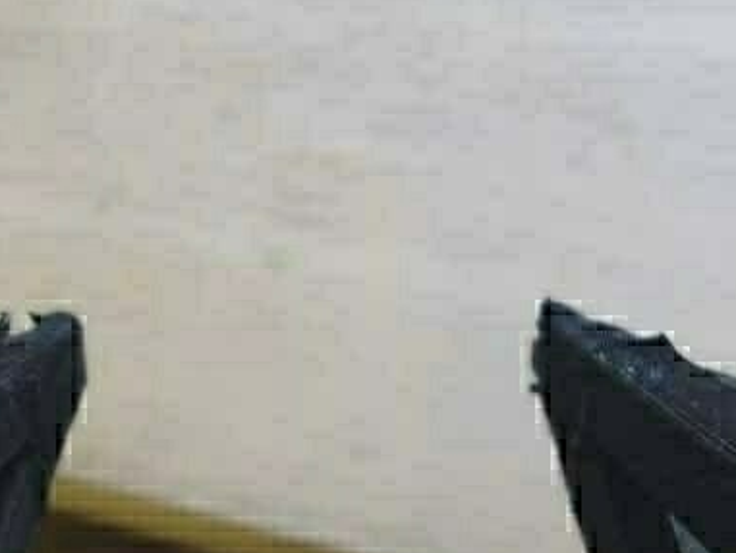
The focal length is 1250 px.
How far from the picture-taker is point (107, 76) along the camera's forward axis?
2.476 ft

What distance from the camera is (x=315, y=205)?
0.572 metres

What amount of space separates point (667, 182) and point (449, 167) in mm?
110

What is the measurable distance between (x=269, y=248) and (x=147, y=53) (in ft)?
0.795

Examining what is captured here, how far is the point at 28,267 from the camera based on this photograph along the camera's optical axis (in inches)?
27.52

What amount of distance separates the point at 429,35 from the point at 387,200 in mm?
131

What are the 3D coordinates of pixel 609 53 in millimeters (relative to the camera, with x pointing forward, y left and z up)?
(708, -136, 126)

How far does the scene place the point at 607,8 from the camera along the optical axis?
0.730 m

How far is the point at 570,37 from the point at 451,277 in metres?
0.196

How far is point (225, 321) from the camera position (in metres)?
0.547

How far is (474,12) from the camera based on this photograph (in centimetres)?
72.5

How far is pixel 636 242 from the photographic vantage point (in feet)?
2.000

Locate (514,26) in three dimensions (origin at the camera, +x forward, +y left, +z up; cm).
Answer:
(73.0, -8.5, 14.6)

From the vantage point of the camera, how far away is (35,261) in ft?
2.292

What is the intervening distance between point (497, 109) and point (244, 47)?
15.2cm

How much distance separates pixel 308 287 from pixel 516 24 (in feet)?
0.829

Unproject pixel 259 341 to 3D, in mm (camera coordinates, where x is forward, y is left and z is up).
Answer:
(536, 46, -28)

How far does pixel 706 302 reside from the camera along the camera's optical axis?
601 mm
